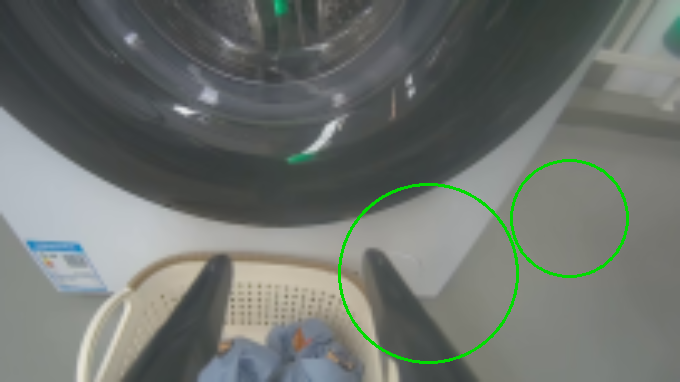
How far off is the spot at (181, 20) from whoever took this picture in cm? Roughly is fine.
Roughly 26 centimetres.
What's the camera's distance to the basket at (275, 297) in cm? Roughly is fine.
Roughly 42 centimetres.
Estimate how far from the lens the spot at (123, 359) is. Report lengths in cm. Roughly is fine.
Roughly 30 centimetres.
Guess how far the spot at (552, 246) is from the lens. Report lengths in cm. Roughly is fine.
Roughly 69 centimetres.
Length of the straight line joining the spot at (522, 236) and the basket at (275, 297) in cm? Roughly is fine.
Roughly 53 centimetres.
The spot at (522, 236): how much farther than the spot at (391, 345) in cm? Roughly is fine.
Roughly 61 centimetres.
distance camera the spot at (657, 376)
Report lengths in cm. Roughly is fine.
Roughly 51 centimetres.
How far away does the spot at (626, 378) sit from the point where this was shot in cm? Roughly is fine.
Roughly 49 centimetres.
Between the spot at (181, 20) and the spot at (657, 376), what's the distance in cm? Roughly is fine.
Roughly 77 centimetres.
